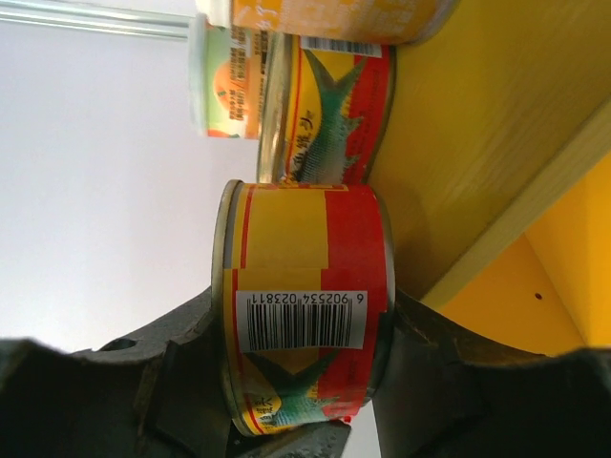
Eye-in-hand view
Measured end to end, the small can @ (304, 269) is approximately 7.4 cm.
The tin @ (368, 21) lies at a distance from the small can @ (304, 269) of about 7.7 cm.
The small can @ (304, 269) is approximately 4.6 cm in width.
